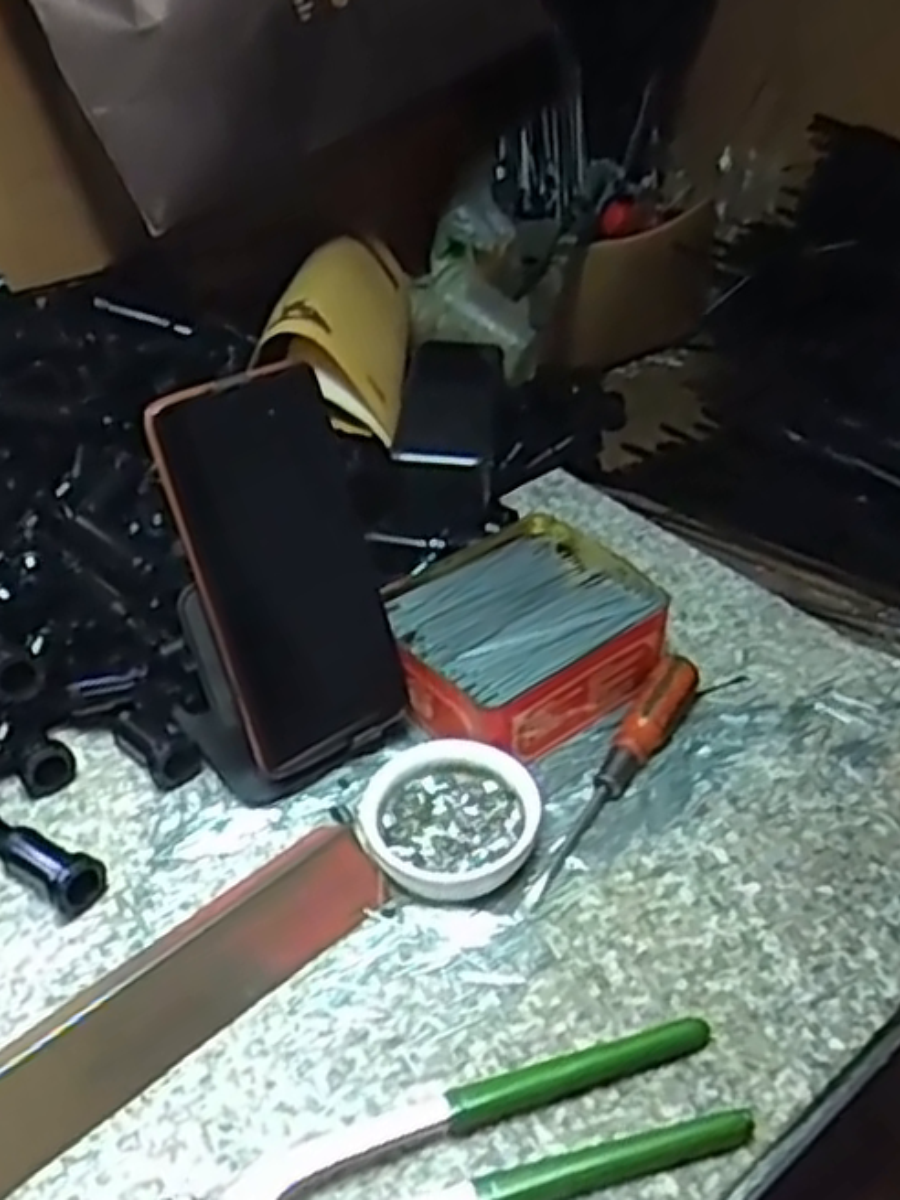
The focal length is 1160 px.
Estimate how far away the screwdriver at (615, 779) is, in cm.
51.4
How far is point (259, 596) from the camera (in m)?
0.490
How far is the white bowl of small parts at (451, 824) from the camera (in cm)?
48.8
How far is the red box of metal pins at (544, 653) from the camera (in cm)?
56.4
